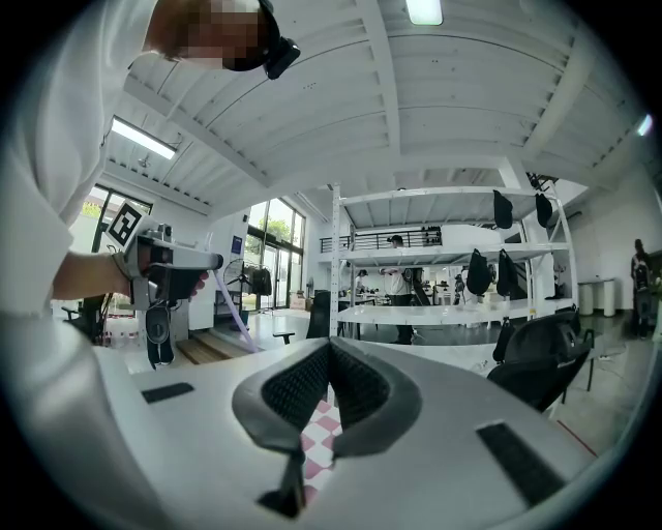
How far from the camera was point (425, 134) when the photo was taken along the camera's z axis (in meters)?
1.296

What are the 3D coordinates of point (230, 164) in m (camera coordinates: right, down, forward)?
(-1.302, -1.266, 1.594)

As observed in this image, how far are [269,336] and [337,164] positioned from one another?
2.947 m

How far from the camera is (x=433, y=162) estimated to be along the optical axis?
4.578 ft

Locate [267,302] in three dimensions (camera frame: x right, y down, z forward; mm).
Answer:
(-2128, 1318, 4853)

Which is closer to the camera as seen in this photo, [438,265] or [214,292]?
[438,265]

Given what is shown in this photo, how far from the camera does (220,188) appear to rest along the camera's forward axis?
229.2cm

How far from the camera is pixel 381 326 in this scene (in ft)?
10.775

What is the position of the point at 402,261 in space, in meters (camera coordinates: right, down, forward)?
(0.620, -0.013, 1.294)

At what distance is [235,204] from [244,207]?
291 mm

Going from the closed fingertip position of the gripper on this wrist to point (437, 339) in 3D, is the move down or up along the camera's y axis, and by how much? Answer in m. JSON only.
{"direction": "down", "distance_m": 1.287}

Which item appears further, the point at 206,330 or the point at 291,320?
the point at 291,320

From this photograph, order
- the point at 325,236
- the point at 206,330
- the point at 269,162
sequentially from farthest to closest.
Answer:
the point at 325,236 → the point at 206,330 → the point at 269,162

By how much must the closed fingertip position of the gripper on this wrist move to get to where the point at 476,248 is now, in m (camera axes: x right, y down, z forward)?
(0.868, -0.136, 0.627)

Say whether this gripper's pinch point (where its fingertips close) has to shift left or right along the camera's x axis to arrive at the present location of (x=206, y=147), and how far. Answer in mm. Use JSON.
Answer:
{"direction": "left", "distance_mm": 1462}

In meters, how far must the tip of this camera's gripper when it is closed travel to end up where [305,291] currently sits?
6.092

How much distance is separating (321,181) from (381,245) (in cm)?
488.1

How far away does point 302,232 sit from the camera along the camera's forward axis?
643.1 centimetres

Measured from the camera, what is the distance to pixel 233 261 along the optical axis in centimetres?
325.7

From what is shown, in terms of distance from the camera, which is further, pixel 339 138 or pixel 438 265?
pixel 339 138

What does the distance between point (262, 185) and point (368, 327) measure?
132.64 inches

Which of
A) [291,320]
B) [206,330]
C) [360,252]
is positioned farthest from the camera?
[291,320]

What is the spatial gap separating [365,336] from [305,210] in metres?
5.320

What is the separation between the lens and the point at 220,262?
211 mm

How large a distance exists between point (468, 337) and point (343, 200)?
10.029 ft

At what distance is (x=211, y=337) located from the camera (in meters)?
2.115

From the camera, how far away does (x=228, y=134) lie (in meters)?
1.283
